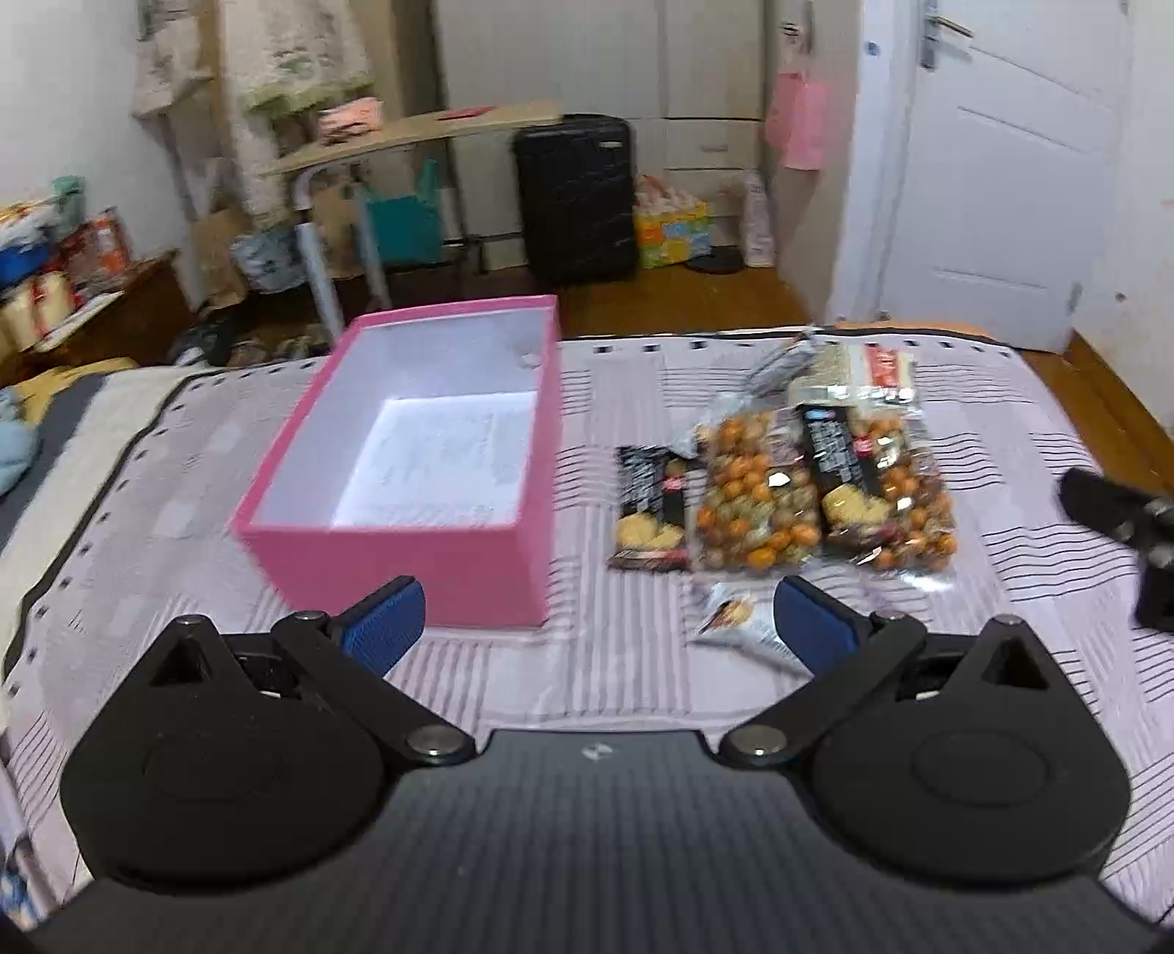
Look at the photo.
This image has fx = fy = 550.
position of the black cracker packet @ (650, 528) wrt camera, x right, y forward, z up, units centimetres?
Answer: (4.3, 41.3, -5.6)
